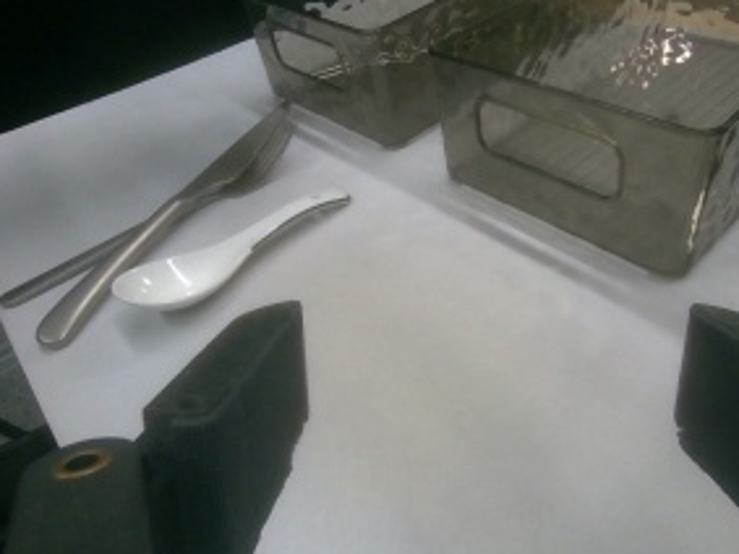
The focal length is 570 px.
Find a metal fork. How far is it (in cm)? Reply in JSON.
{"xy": [251, 158], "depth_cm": 36.3}
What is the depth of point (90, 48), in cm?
100.9
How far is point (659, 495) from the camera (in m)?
0.192
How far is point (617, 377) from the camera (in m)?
0.227
